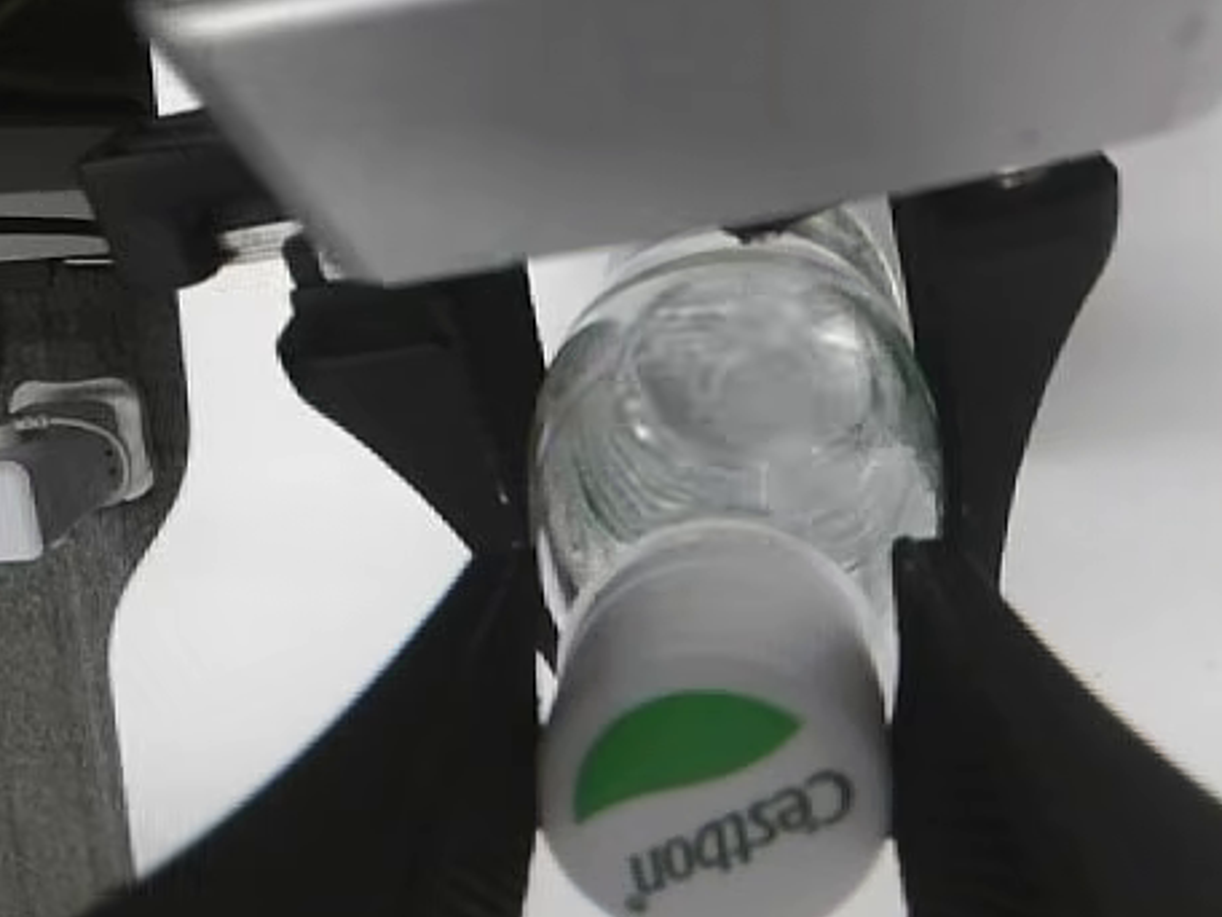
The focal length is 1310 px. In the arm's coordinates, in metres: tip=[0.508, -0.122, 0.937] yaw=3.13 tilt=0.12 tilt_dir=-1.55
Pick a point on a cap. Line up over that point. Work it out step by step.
Cap: at (711, 800)
Spot straight below the gripper: (719, 650)
Error right in the image ~ -0.001 m
Error up in the image ~ -0.003 m
Image right, in the arm's axes = (cos(yaw), sin(yaw)) = (cos(3.13), sin(3.13)) = (-1.000, 0.012)
Image up, in the arm's axes = (-sin(yaw), cos(yaw)) = (-0.012, -1.000)
Move = error right * image right + error up * image up = -0.001 * (-1.000, 0.012) + (-0.003) * (-0.012, -1.000) = (0.001, 0.003) m
Target = tip + move = (0.508, -0.122) + (0.001, 0.003) = (0.509, -0.119) m
Distance to move = sqrt(0.001**2 + 0.003**2) = 0.003 m
Lined up before the move (within 0.02 m)? 0.003 < 0.02, so yes
